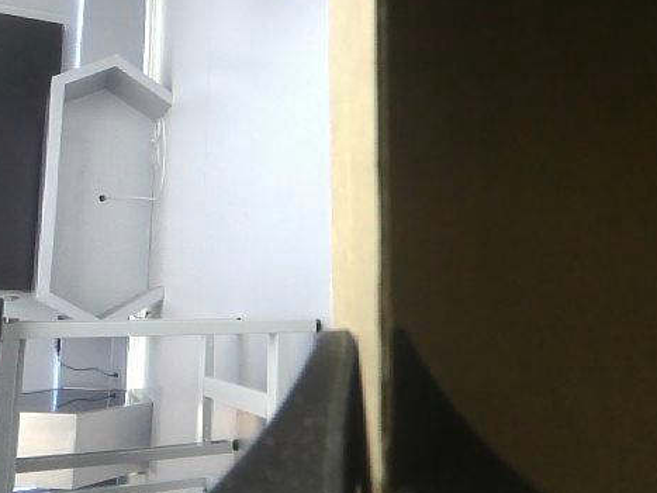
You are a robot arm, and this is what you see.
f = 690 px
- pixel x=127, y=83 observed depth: 5302 mm
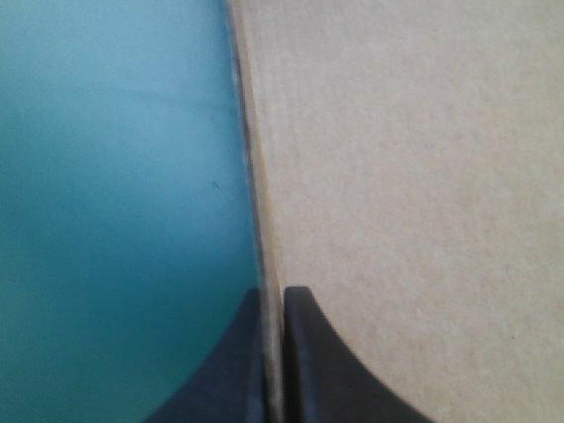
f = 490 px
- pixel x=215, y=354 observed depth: 87 mm
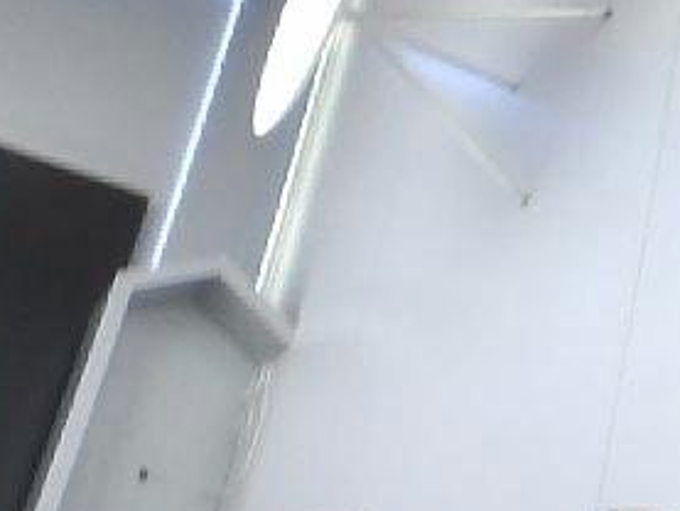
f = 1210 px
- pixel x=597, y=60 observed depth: 3205 mm
